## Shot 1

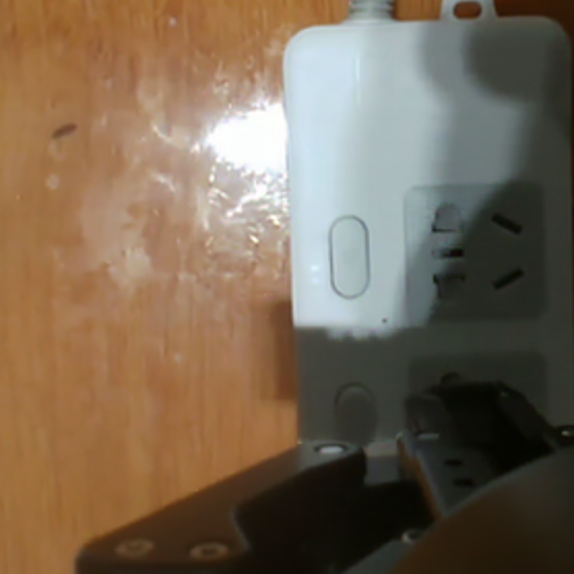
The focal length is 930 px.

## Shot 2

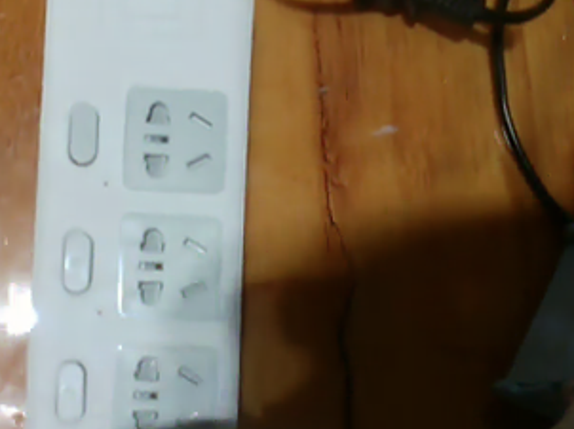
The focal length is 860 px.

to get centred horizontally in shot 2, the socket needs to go right.
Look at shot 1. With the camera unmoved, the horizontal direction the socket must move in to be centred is left.
